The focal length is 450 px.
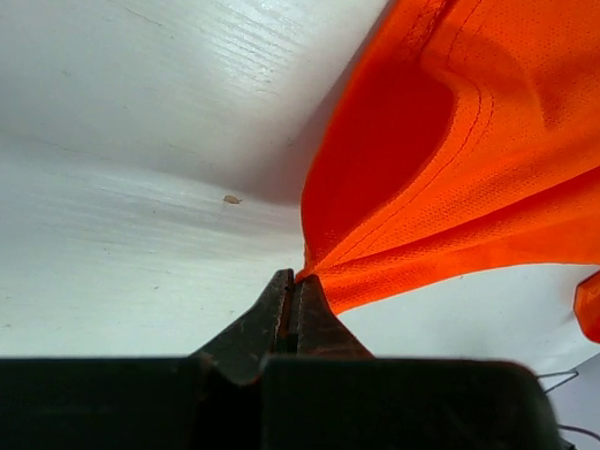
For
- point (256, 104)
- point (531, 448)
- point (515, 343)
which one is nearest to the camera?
point (531, 448)

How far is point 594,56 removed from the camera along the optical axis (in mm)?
162

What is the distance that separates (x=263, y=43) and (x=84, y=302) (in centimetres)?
12.5

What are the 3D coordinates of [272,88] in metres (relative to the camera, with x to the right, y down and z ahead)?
(-0.008, -0.040, 0.134)

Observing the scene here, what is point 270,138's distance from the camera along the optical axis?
14.9cm

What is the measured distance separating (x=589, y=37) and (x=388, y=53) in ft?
0.259

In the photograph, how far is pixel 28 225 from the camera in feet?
0.468

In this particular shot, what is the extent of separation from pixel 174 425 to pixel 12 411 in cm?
1.1

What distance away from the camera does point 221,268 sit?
196 mm

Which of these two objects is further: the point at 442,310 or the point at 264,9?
the point at 442,310

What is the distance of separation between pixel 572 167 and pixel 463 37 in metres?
0.097

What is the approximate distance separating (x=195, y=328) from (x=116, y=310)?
0.148ft

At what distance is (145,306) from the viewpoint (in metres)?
0.198

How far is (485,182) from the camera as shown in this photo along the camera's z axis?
17.8cm

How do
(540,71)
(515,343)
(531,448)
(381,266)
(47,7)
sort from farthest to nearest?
(515,343), (381,266), (540,71), (47,7), (531,448)

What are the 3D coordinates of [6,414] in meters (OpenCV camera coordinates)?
(-0.021, 0.014, 0.033)

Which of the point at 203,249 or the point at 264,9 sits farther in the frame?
the point at 203,249

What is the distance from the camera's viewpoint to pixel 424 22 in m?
0.132

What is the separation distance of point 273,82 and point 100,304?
0.117 meters

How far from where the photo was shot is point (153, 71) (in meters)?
0.118

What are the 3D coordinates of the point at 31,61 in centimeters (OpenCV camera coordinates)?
(-6.2, -3.8, 10.7)

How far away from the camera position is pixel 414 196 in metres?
0.159

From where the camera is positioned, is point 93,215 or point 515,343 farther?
point 515,343
